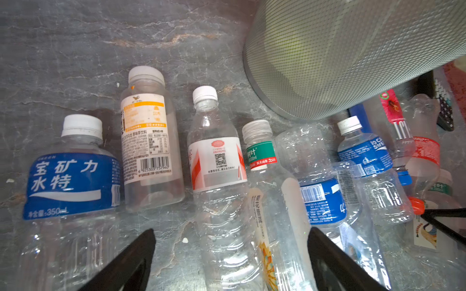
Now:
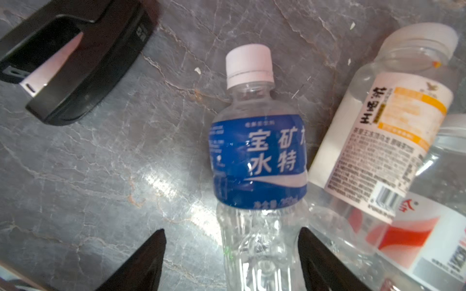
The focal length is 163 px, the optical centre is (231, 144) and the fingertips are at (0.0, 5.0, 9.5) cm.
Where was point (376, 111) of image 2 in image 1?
[123, 124]
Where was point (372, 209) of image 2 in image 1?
[142, 176]
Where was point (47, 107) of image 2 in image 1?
out of view
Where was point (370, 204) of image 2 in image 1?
[139, 173]
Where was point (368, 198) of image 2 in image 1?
[137, 172]
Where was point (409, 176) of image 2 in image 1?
[154, 144]
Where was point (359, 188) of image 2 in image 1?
[130, 170]
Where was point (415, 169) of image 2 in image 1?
[158, 138]
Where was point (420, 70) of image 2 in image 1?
[129, 93]
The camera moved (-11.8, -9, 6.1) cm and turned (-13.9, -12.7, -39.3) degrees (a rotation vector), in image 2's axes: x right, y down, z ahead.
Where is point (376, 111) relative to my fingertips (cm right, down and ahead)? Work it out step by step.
Match in image 1: (123, 124)
Lens distortion: small
Corrected for the turn = (123, 124) rotated by (13.9, 12.7, 39.3) degrees = (207, 34)
Parallax in x = 207 − 376 = -169 px
Pixels from centre = 207 − 231 = -24 px
Depth = (focal length × move right − pixels from centre × move ahead) / parallax = (163 × (-11.8) − (-24) × 6.1) / (-169) = (-1923.4 − (-146.4)) / (-169) = -1777 / (-169) = 10.5 cm
Right of the camera = (x − centre x) × depth / focal length = (376 − 231) × 10.5 / 163 = 9.3 cm
Down from the camera = (y − centre y) × depth / focal length = (111 − 144) × 10.5 / 163 = -2.1 cm
From the fingertips = (right, down, depth) − fingertips = (9.3, -2.1, 10.5) − (0.0, 5.0, 9.5) = (9.3, -7.1, 1.0) cm
Would closing now pinch that exact spot? no
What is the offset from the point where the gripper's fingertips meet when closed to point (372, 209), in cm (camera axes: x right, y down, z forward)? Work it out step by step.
Match in image 1: (142, 176)
Lens distortion: small
Corrected for the turn = (142, 176) rotated by (13.9, 12.7, 39.3) degrees = (193, 90)
Parallax in x = 193 − 372 = -179 px
Pixels from centre = 193 − 231 = -38 px
Depth = (focal length × move right − pixels from centre × move ahead) / parallax = (163 × (-11.8) − (-38) × 6.1) / (-179) = (-1923.4 − (-231.8)) / (-179) = -1691.6 / (-179) = 9.5 cm
Right of the camera ≈ 8.3 cm
Down from the camera ≈ 3.6 cm
From the fingertips = (right, down, depth) − fingertips = (8.3, 3.6, 9.5) − (0.0, 5.0, 9.5) = (8.3, -1.4, 0.0) cm
Would closing now pinch that exact spot? no
